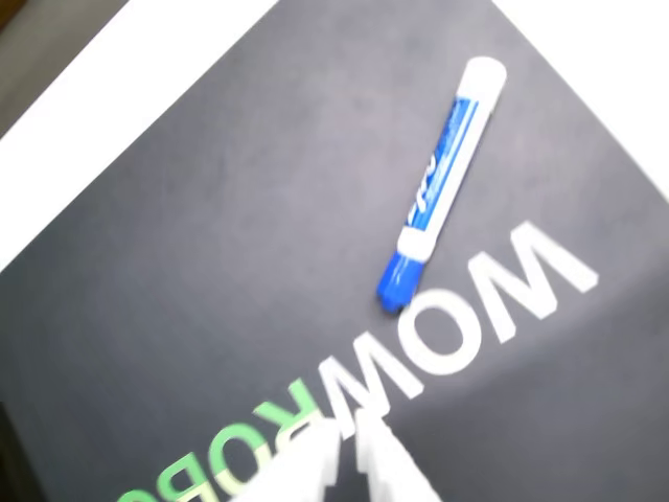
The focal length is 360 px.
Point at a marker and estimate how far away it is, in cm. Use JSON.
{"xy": [439, 187], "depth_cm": 16.5}
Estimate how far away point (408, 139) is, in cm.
18.4
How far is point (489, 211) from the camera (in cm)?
17.5
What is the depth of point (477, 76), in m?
0.16
